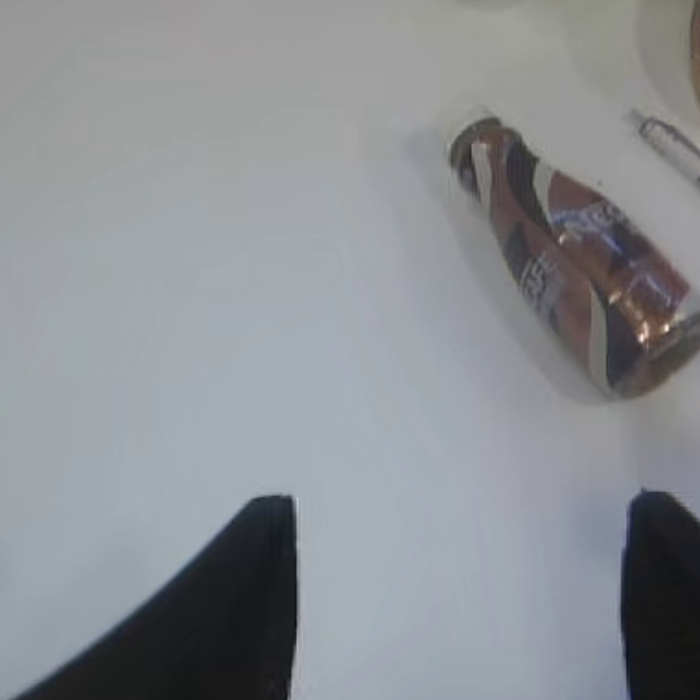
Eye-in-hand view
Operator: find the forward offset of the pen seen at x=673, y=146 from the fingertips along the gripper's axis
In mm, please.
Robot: 368 mm
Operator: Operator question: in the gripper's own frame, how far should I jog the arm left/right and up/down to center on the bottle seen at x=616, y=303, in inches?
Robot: 2.7 in to the right, 2.2 in down
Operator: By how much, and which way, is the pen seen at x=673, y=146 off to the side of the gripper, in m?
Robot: 0.114 m to the right
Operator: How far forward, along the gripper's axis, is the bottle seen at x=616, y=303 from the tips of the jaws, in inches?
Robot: 10.0 in
